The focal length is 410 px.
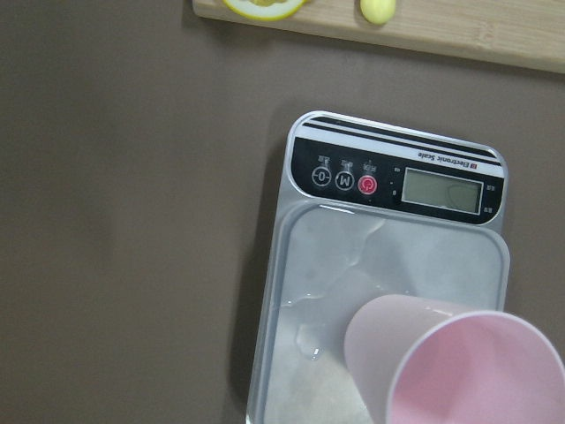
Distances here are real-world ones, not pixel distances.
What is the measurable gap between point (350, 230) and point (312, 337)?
0.064 metres

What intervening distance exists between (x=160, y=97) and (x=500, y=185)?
22.2 centimetres

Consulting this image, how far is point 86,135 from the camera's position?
0.797ft

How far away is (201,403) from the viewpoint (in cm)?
25.7

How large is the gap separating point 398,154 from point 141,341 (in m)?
0.194

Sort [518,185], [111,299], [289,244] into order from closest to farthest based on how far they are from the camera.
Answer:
[289,244], [111,299], [518,185]

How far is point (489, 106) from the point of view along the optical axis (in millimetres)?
287

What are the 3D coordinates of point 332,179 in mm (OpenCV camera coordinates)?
(30, -21, 246)

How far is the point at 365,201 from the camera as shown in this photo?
0.818ft

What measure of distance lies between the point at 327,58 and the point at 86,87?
149 mm

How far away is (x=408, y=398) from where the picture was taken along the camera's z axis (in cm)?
21.6

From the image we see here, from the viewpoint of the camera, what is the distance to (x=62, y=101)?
0.788 ft

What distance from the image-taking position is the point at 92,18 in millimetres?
242

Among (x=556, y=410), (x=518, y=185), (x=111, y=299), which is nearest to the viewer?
(x=556, y=410)

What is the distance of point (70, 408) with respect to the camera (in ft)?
0.801

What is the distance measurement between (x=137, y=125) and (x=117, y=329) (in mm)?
123

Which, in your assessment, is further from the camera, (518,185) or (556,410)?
(518,185)

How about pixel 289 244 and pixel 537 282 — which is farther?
pixel 537 282

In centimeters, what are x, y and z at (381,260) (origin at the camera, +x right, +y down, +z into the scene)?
(5.6, 2.6, 23.5)

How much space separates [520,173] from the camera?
11.49 inches

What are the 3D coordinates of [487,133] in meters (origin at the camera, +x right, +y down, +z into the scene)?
(0.143, -0.056, 0.287)

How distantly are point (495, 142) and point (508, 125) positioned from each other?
0.015 metres
